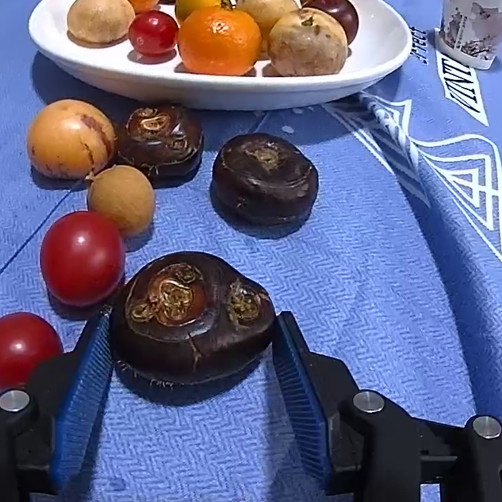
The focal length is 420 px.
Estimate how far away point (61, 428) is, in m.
0.070
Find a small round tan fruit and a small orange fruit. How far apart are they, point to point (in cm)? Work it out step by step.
Small round tan fruit: pixel (121, 193), depth: about 14.8 cm
Small orange fruit: pixel (218, 40), depth: about 20.2 cm
Offset in the image plane: about 9.1 cm
Depth offset = 20.2 - 14.8 = 5.4 cm
Distance = sqrt(offset in the image plane^2 + depth offset^2) = sqrt(9.1^2 + 5.4^2) = 10.6 cm
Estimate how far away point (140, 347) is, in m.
0.109
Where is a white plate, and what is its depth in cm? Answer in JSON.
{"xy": [380, 47], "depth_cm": 24.0}
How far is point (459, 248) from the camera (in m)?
0.139
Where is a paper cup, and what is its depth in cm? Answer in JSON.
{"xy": [482, 1], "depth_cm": 23.0}
